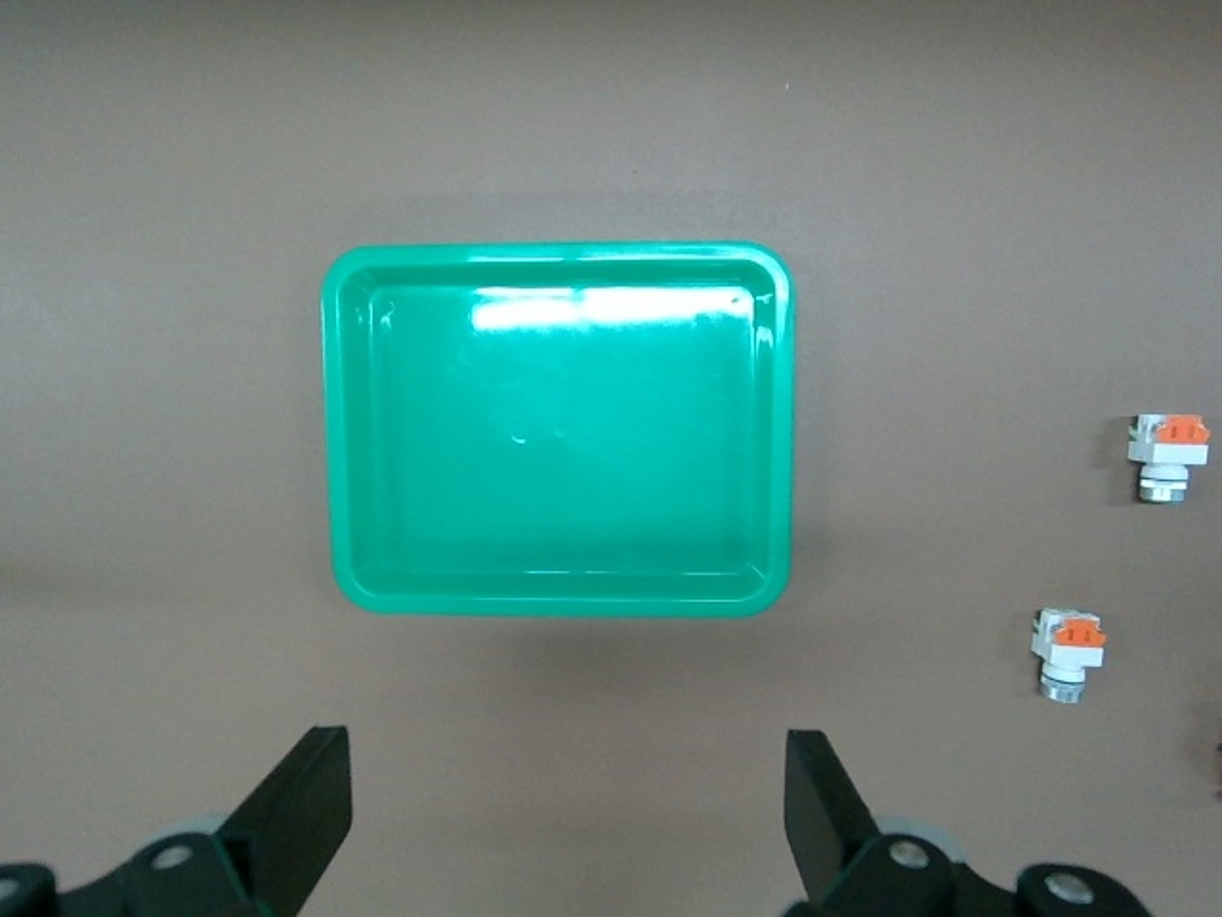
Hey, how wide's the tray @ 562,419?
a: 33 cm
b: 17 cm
a
